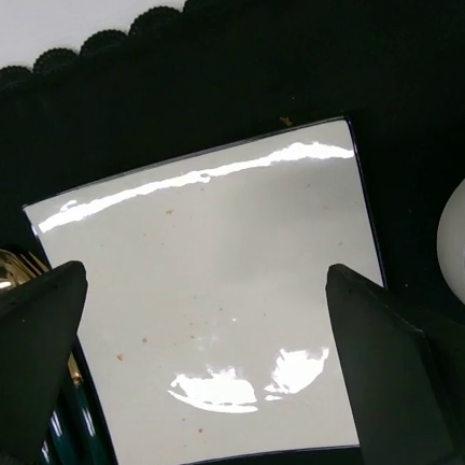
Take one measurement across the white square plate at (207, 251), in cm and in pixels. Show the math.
Real size ≈ 21.1 cm
Edges: (184, 158), (261, 453)
Size in the image = √((261 − 184)² + (453 − 158)²) = 305 px
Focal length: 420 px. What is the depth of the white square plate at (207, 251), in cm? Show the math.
Distance from the camera = focal length × real size ÷ size in the image = 420 × 21.1 ÷ 305 = 29.1 cm
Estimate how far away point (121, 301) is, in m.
0.29
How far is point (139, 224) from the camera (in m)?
0.28
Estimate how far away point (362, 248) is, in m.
0.26
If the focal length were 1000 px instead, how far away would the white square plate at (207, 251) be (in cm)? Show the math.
Distance from the camera = focal length × real size ÷ size in the image = 1000 × 21.1 ÷ 305 = 69.2 cm
